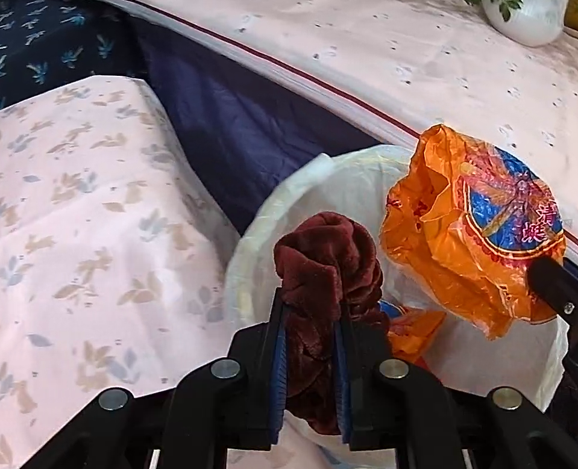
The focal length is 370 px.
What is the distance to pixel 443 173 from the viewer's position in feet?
0.548

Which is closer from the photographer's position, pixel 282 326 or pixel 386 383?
pixel 386 383

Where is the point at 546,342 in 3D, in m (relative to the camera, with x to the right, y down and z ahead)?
(0.193, 0.088, 0.224)

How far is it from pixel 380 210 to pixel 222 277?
0.171 metres

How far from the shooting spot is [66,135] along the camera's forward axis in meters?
0.310

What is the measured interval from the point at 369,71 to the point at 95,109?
290 mm

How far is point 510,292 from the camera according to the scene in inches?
5.99

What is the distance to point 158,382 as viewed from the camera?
202 mm

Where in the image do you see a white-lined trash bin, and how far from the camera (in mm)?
(248, 244), 246 mm

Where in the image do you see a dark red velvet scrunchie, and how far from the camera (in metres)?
(326, 262), 0.113 metres

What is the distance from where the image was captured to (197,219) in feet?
0.964

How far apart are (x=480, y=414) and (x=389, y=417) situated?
2.1cm

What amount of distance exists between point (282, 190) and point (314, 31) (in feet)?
0.745

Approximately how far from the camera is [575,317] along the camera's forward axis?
0.356ft

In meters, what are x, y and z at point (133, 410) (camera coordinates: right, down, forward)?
(-0.034, 0.039, 0.069)

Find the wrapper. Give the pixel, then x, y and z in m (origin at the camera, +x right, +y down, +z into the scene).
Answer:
(477,232), at (0.089, 0.000, 0.161)

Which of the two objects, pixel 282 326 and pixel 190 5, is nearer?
pixel 282 326

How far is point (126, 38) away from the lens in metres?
0.659

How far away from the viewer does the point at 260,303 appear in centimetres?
23.2

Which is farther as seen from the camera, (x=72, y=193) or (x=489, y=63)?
(x=489, y=63)
